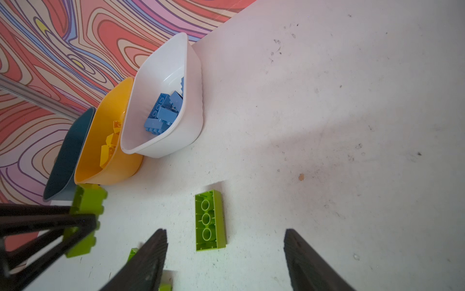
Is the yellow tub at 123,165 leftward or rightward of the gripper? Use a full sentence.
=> The lateral correction needed for the yellow tub at 123,165 is to the left.
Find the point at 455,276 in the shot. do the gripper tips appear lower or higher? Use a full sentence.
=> In the shot, the gripper tips appear higher than the point at 455,276.
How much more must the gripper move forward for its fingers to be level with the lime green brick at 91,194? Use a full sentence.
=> The along-axis distance from the fingertips to the lime green brick at 91,194 works out to 7.8 cm.
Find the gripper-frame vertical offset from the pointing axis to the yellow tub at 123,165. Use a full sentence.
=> The up/down move of the end effector in its own frame that lines it up with the yellow tub at 123,165 is 9.1 cm down.
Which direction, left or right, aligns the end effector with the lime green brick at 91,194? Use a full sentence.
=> In this image, the lime green brick at 91,194 sits on the gripper's left.
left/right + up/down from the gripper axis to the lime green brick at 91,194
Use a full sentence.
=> In gripper coordinates, pointing the fingers straight at the lime green brick at 91,194 calls for a shift of 14.4 cm to the left and 4.0 cm down.
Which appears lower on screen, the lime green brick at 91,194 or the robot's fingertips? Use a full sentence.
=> In the picture, the robot's fingertips appear lower than the lime green brick at 91,194.
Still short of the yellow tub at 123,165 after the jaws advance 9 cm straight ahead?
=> yep
